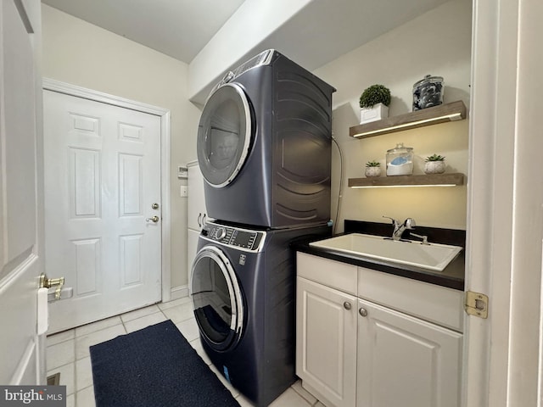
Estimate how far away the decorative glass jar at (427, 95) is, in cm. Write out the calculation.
Endpoints: (427, 75), (427, 107)
Physical span ≈ 18.4 cm
Span in pixels = 107 - 75 = 32 px
Focal length ≈ 220 px
Distance from the camera = focal length × physical span / span in pixels = 220 × 18.4 / 32 = 126.5 cm
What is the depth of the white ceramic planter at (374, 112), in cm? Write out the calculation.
Endpoints: (360, 117), (388, 109)
Physical span ≈ 19.6 cm
Span in pixels = √((388 - 360)² + (117 - 109)²) = 29 px
Distance from the camera = focal length × physical span / span in pixels = 220 × 19.6 / 29 = 148.7 cm
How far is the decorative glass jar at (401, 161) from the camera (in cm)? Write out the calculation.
Endpoints: (399, 143), (399, 175)
Physical span ≈ 19.8 cm
Span in pixels = 175 - 143 = 32 px
Distance from the camera = focal length × physical span / span in pixels = 220 × 19.8 / 32 = 136.1 cm
